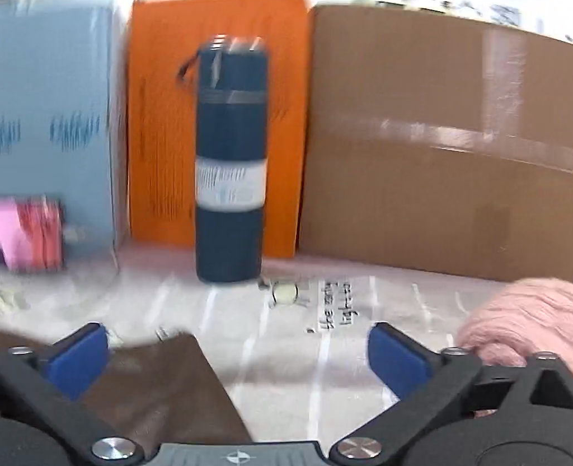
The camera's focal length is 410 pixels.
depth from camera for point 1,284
33.9 centimeters
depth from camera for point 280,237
45.8 centimeters
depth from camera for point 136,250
44.7 centimeters
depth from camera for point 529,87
37.0 centimeters
